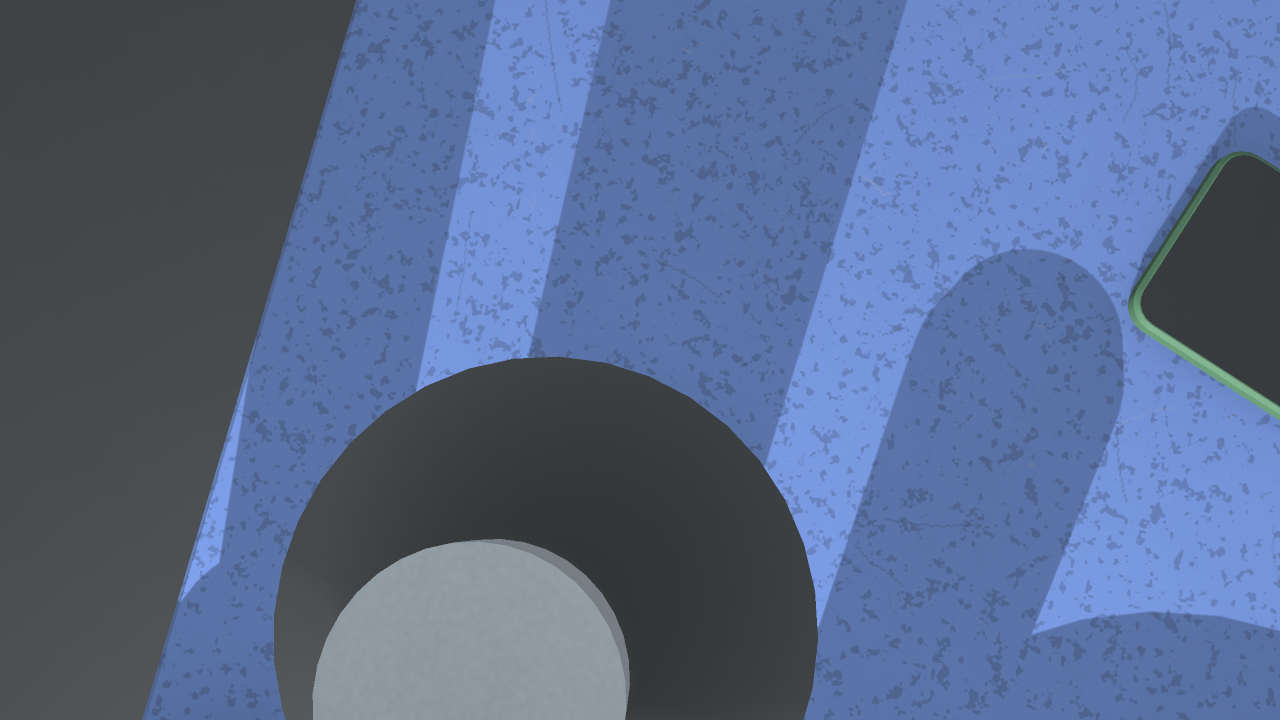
Work out how far the spot at (1238, 350) is from the camera's viewpoint.
Answer: 42.0 cm
hey which is further back, the spot at (1194, 333) or the bottle at (585, 574)
Answer: the spot at (1194, 333)
Depth to the spot at (551, 538), please.
Answer: 13.9 cm
Tell me how far into the scene the spot at (741, 22) sits, measured from the camera.
Answer: 44.7 cm
Range to the spot at (621, 18)?
Answer: 44.8 cm
So how far away from us is the spot at (1120, 421) in this picture?
Answer: 42.5 cm
How far do you reckon the spot at (1120, 421) is from the bottle at (585, 574)?
Answer: 34.6 cm
